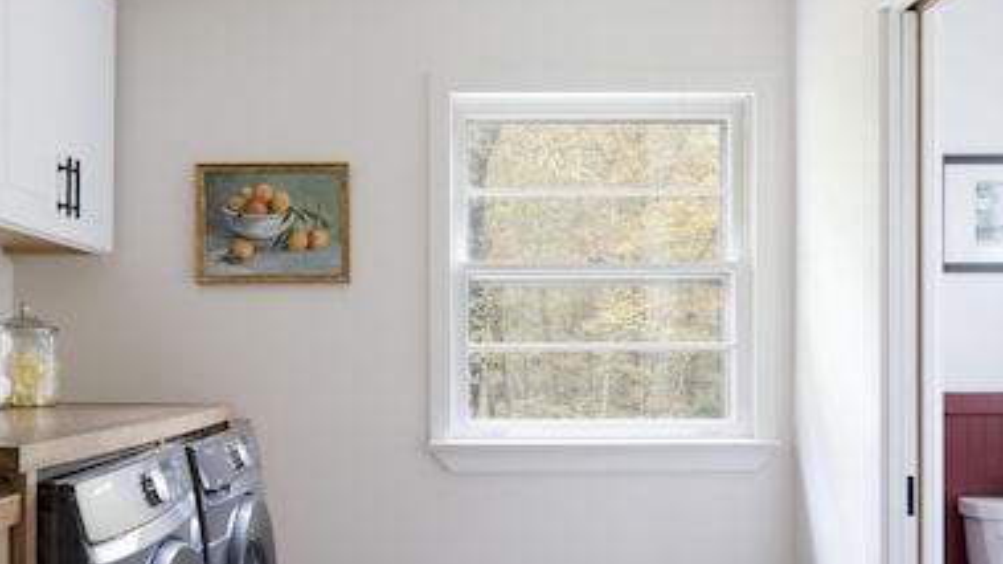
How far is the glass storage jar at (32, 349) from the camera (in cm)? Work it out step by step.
Endpoints: (24, 303), (29, 407)
Physical size ≈ 26.3 cm
Size in the image = √((29 − 24)² + (407 − 303)²) = 104 px
Focal length ≈ 1020 px
Distance from the camera = focal length × physical size ÷ size in the image = 1020 × 26.3 ÷ 104 = 257.9 cm
